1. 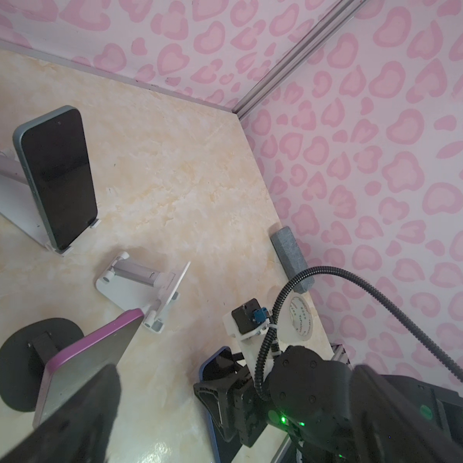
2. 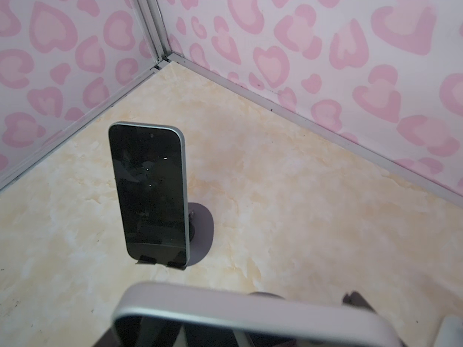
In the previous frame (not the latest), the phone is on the left.
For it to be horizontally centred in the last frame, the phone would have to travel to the right.
